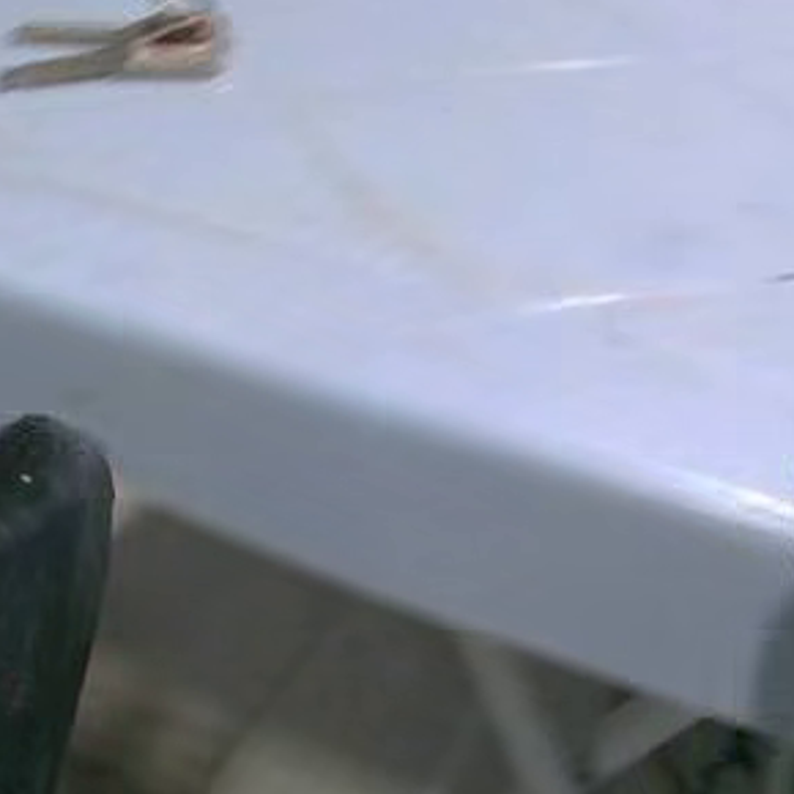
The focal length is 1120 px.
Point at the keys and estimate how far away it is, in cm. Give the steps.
Position in the image: (119, 39)
Edge pixels: (14, 36), (225, 22)
Span in the image = √((225 − 14)² + (36 − 22)²) = 211 px
Real span ≈ 5.3 cm
Depth = focal length × real span ÷ span in the image = 1120 × 5.3 ÷ 211 = 28.1 cm
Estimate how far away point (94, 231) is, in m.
0.204
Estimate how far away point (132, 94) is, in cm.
25.4
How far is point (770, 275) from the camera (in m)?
0.198
